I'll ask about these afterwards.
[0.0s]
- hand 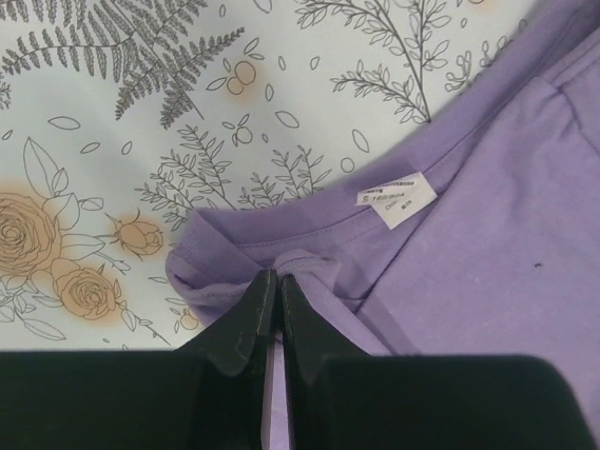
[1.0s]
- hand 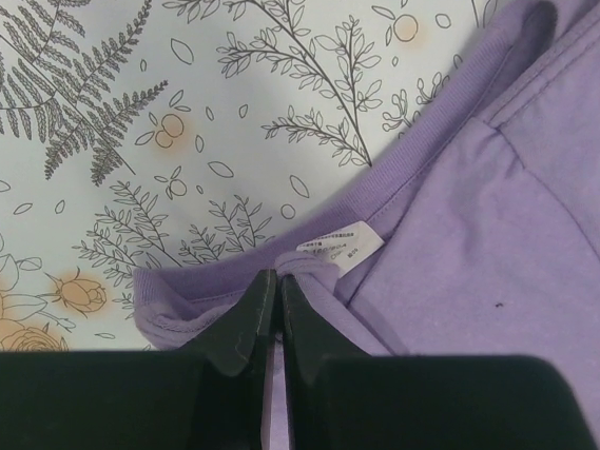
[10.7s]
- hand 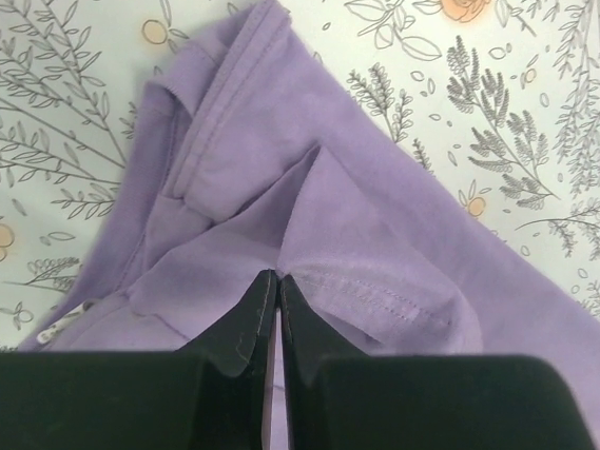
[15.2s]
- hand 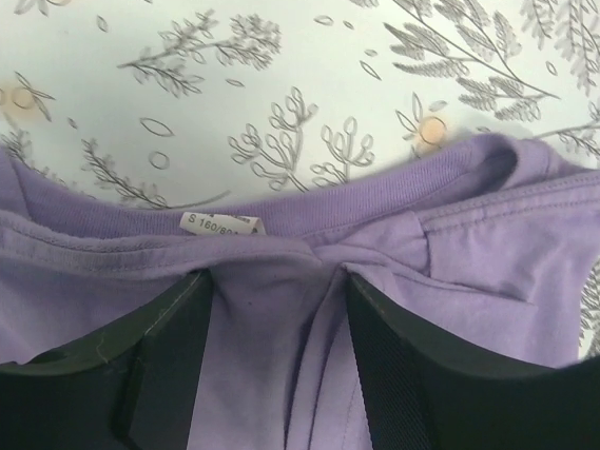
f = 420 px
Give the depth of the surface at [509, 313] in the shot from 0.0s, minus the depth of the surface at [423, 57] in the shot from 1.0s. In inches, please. 1.8 inches.
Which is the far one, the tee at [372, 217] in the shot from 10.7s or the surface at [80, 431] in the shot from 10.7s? The tee at [372, 217] in the shot from 10.7s.
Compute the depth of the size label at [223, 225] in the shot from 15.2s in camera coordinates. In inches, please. 5.8 inches.
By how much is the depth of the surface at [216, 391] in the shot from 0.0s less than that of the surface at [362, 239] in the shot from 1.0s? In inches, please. 5.0 inches.
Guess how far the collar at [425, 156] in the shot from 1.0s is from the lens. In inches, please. 6.4 inches.
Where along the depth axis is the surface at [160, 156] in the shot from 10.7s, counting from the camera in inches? 6.3 inches.
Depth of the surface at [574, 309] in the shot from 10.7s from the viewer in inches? 10.5 inches.
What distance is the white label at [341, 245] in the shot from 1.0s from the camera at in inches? 6.6 inches.
